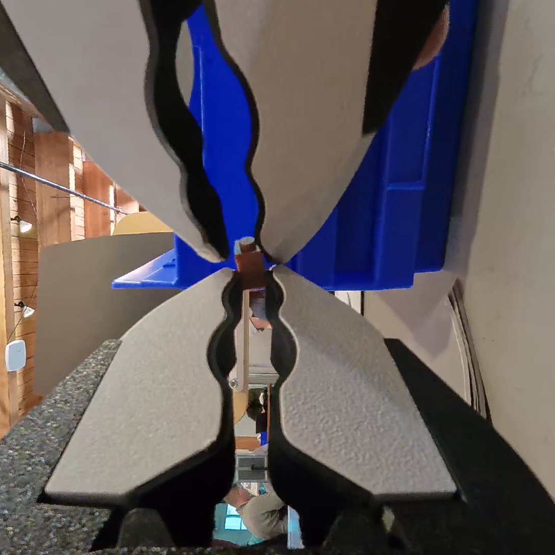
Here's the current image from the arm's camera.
distance from camera to the surface at 81,313? Tell me briefly.
Answer:
Estimated at 0.701 metres.
How far is the blue bin at 399,183 from where the picture was taken? Tell me briefly.
Answer:
Roughly 0.254 metres.
Find the depth of the surface at 341,401. Tell me briefly.
Answer:
I'd say 0.079 metres.
does the surface at 186,500 sit further than 0.1 metres away from the lens
(Y/N)
Answer:
N
closer to camera: the surface at 553,425 or the surface at 360,468? Tell me briefly.
Answer:
The surface at 360,468 is closest.
